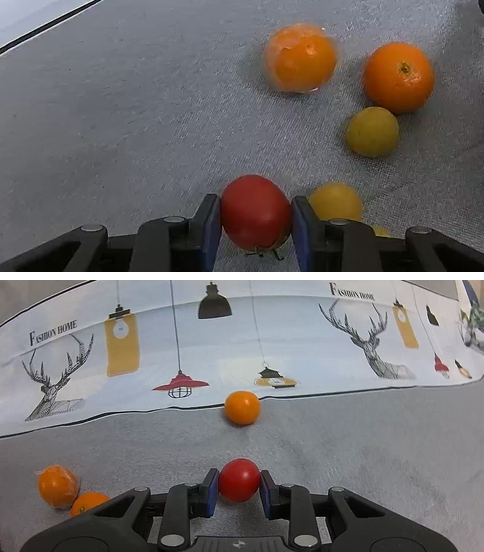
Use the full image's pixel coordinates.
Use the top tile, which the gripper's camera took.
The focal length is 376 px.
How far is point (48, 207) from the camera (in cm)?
19.0
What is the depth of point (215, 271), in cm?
16.9
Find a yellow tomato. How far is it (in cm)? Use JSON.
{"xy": [335, 203], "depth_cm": 16.1}
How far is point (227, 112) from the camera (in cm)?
20.5
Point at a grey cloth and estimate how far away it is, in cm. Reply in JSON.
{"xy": [117, 105], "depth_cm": 21.4}
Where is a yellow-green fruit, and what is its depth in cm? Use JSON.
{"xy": [372, 130], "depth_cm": 17.7}
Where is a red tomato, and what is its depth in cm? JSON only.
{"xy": [256, 212], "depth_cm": 13.5}
